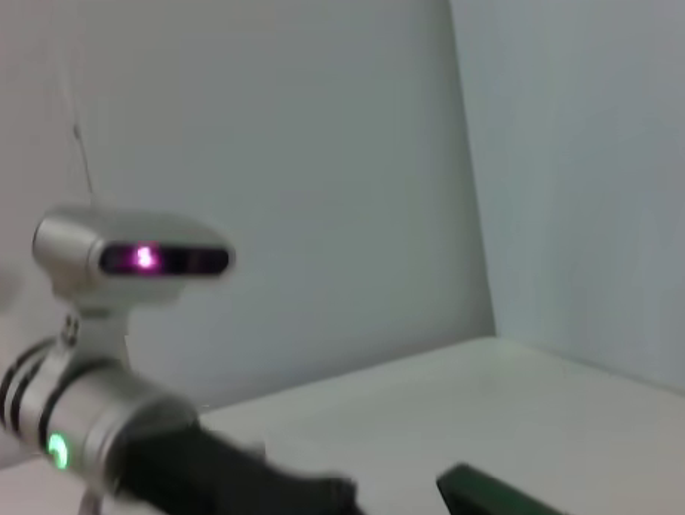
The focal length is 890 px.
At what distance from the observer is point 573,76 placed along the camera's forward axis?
2.312ft

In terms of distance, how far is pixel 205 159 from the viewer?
0.799m

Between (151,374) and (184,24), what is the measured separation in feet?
1.013

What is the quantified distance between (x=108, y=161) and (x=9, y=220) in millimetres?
92

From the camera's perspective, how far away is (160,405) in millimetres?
414

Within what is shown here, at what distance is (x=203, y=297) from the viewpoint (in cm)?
82.5

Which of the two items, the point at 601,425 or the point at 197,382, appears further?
the point at 197,382

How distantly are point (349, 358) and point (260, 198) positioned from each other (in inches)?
7.53

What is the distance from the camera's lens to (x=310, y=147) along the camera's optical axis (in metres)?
0.840

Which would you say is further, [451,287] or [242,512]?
[451,287]

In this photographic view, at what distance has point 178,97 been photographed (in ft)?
2.555

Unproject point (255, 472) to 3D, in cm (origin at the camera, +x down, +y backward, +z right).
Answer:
(9.3, -39.2, -3.7)

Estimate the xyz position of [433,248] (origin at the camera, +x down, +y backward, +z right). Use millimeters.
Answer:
(-9, -921, 94)

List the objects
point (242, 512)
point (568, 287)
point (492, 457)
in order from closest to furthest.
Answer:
point (242, 512), point (492, 457), point (568, 287)

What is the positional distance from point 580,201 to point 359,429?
26.2cm

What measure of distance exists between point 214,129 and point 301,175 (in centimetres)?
9.4

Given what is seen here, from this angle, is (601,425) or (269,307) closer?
(601,425)

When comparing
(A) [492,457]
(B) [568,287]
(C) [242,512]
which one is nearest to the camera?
(C) [242,512]

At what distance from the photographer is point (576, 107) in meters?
0.711

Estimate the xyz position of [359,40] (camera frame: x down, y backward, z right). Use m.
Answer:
(-0.202, -0.841, 0.016)

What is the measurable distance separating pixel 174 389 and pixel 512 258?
0.341 metres

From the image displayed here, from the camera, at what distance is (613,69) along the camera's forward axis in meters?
0.659

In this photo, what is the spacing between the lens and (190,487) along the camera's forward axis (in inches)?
15.05
